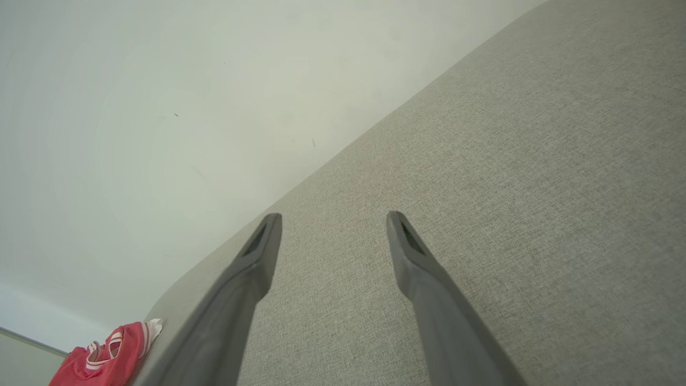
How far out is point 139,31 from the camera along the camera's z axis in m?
0.490

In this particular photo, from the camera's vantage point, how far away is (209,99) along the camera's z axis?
22.30 inches

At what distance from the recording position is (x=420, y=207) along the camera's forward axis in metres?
0.232

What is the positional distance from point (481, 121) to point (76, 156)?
2.885ft

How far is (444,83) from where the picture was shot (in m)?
0.371

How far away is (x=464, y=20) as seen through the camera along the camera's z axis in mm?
501

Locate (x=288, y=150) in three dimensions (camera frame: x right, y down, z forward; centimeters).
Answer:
(-13.4, -15.2, 63.4)

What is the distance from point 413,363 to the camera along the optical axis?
0.164m

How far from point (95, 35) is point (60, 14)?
71mm

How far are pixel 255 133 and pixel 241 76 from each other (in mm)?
118

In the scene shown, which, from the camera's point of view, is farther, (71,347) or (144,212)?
(71,347)

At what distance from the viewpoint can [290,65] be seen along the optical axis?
53.7cm

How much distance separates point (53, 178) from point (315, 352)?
0.879 metres

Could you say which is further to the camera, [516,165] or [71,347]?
[71,347]

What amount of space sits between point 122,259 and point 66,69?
543mm

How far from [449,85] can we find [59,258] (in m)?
1.184

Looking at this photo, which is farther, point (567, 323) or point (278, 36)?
point (278, 36)

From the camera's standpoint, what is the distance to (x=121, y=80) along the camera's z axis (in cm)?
53.8

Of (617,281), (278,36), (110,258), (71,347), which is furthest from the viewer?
(71,347)

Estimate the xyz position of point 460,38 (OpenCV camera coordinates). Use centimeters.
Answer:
(23.2, -35.0, 51.9)

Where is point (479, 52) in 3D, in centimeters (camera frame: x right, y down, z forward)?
(19.7, -23.4, 37.7)

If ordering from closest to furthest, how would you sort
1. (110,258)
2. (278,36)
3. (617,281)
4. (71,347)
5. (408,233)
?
(408,233)
(617,281)
(278,36)
(110,258)
(71,347)

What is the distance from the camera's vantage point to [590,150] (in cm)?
17.0
